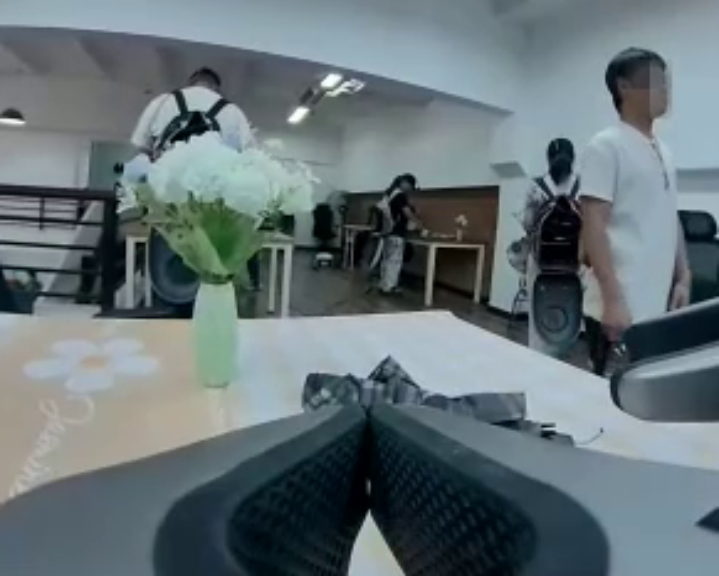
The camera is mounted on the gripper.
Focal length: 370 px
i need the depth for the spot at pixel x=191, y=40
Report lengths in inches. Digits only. 92.9
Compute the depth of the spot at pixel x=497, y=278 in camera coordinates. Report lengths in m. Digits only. 4.253
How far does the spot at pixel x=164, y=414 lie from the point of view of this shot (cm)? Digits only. 38.2
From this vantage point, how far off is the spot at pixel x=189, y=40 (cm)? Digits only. 235.9
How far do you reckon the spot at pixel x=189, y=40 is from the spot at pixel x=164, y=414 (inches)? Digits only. 120.0
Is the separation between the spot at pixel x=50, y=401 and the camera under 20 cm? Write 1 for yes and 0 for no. 0
